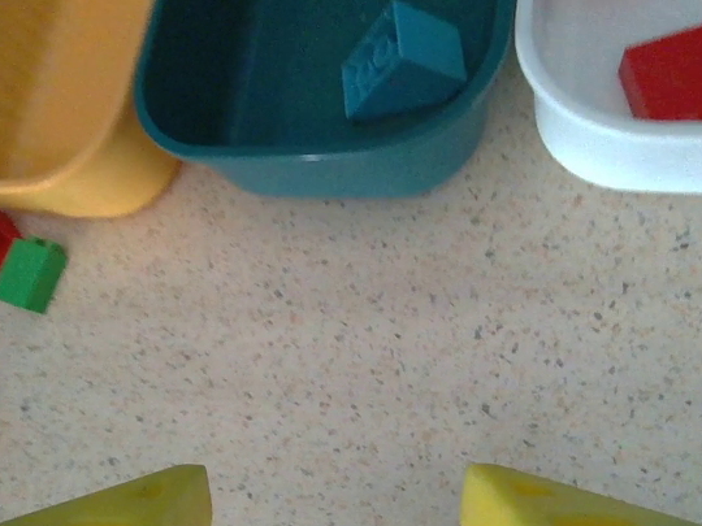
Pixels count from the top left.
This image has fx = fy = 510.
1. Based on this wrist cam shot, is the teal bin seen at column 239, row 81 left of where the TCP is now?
Yep
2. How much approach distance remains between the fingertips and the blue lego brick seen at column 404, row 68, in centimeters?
18.1 cm
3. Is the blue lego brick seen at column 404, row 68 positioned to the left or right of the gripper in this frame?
Right
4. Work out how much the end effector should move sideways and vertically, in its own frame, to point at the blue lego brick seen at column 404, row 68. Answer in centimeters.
Right by 3.3 cm, up by 6.6 cm
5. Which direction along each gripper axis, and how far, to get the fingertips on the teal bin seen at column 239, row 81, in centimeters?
Left by 5.3 cm, up by 5.7 cm, forward by 24.8 cm
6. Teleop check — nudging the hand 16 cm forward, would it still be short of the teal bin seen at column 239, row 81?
Yep
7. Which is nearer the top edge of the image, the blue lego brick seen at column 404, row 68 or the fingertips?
The blue lego brick seen at column 404, row 68
